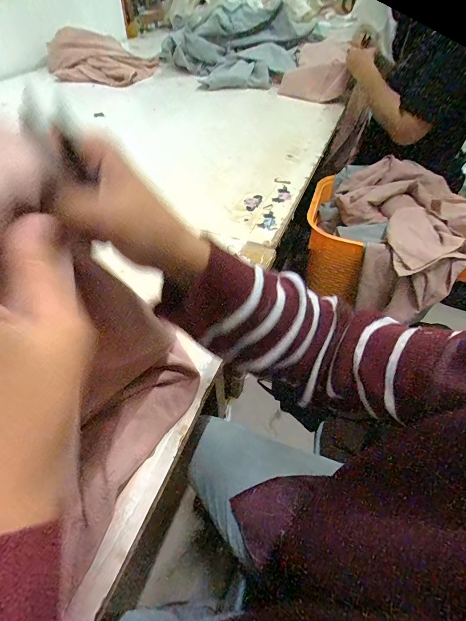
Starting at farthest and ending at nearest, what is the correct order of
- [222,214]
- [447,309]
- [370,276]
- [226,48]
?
[447,309] → [226,48] → [370,276] → [222,214]

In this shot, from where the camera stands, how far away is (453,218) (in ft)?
2.78

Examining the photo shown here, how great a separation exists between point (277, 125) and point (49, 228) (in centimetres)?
104.1

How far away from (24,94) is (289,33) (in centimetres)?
98.3

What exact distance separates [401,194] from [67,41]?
4.445 ft

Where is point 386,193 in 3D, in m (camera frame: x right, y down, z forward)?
(0.431, -0.327, 0.921)

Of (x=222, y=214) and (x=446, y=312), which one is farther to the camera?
(x=446, y=312)

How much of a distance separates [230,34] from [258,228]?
3.619 ft

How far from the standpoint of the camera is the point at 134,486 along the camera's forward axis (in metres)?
0.34

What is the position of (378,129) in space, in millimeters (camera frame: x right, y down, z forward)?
(471, -588, 1066)

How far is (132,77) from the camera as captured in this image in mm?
1187

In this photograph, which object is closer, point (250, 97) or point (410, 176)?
point (410, 176)

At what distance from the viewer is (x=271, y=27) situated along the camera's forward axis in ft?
4.54

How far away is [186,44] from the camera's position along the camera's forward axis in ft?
4.16

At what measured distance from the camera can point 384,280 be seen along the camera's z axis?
81.2 cm

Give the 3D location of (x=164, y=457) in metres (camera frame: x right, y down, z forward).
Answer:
(-0.074, 0.160, 0.358)

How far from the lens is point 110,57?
1.29 meters

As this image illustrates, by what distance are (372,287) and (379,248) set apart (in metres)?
0.11

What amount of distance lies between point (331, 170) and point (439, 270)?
0.95 metres

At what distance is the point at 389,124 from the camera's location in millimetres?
1052

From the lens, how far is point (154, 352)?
1.310 feet

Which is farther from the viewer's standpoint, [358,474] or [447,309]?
[447,309]

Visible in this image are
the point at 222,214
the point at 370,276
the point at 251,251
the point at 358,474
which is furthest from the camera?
the point at 370,276
